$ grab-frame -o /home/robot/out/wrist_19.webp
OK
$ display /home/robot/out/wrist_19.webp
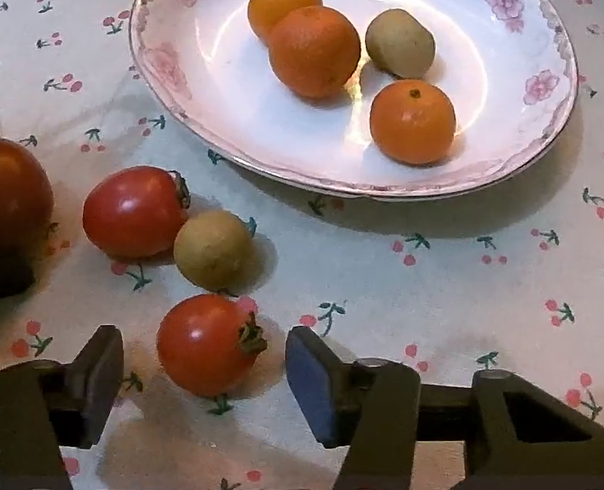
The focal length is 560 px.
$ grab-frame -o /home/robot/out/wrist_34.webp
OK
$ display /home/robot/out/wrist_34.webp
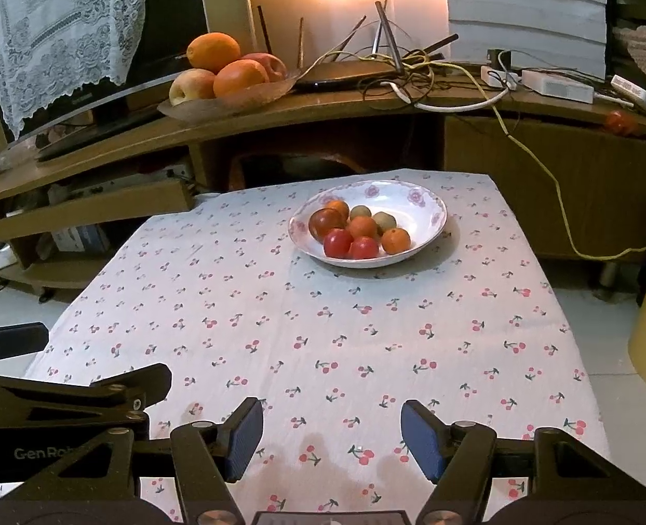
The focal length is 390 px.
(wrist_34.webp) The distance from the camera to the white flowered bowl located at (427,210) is 45.0 cm.
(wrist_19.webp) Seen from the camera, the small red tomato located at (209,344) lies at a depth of 13.6 cm.
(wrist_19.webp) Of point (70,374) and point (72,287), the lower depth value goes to point (70,374).
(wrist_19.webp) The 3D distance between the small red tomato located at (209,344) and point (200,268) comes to 3.6 cm.
